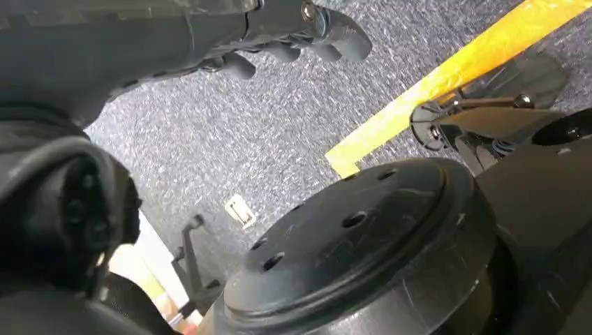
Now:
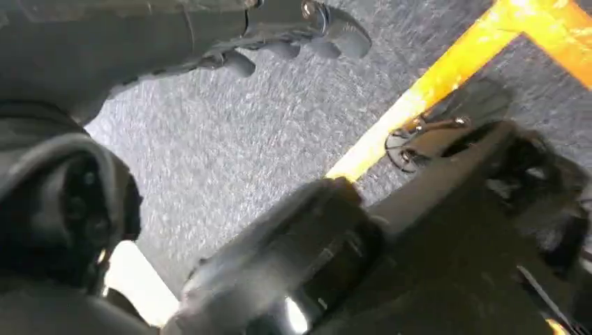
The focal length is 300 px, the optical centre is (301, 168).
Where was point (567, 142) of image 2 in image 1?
out of view
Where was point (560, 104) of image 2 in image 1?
out of view
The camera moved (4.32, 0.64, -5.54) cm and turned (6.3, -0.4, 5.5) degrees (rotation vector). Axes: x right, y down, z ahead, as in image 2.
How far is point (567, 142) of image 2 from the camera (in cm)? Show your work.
In image 1: out of view, so can't triangulate
Depth ≈ 37.1 cm
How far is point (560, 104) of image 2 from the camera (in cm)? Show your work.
In image 1: out of view, so can't triangulate
Depth ≈ 36.7 cm
